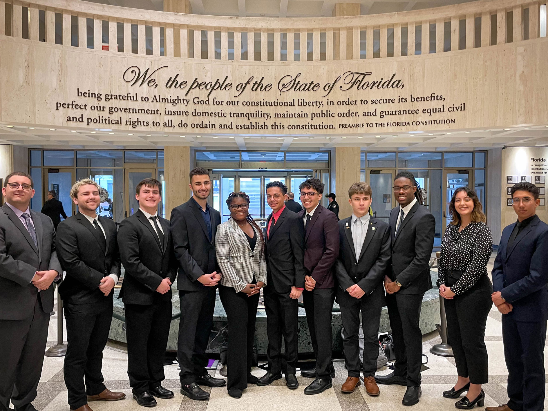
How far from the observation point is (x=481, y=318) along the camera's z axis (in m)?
3.35

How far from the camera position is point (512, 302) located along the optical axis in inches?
122

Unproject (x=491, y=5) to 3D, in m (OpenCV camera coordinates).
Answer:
(4.11, -3.78, 8.15)

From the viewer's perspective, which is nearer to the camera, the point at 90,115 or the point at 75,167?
the point at 90,115

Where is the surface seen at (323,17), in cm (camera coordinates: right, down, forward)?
(99, -378, 868)

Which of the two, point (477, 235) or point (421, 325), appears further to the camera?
point (421, 325)

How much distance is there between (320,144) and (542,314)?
9.98m

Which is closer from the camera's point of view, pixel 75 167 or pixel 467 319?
pixel 467 319

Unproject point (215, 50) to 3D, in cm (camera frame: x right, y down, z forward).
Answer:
(-168, -450, 1250)

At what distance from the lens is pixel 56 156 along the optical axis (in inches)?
589

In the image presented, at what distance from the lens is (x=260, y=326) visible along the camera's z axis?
4.61m

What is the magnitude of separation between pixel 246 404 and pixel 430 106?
689 cm

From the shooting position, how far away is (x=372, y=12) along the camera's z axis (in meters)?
11.7

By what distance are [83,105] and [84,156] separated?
7.42 m

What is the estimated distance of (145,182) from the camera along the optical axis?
3.65 meters

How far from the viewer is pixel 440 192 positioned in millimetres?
15337

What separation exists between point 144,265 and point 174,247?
29 centimetres

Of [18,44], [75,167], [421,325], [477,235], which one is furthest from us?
[75,167]

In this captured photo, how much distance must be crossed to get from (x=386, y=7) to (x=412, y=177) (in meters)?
9.59

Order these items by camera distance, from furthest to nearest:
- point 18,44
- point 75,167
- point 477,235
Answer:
point 75,167 → point 18,44 → point 477,235

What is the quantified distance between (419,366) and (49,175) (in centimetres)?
1466

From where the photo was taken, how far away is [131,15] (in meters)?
8.29

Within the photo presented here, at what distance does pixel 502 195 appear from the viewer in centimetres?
1413
